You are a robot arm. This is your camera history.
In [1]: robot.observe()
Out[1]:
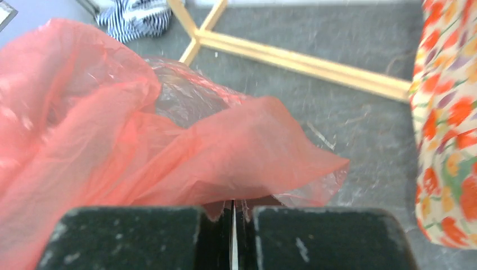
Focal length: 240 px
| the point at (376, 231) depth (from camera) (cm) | 3 |
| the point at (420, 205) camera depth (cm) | 33 |
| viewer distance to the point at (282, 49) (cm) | 53 |
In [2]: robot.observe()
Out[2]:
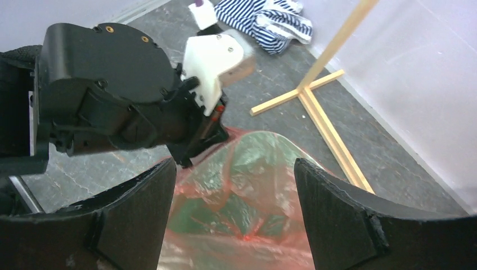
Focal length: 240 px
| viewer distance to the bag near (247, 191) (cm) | 30 |
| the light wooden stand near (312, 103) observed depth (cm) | 56 |
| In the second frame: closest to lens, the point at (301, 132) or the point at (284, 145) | point at (284, 145) |
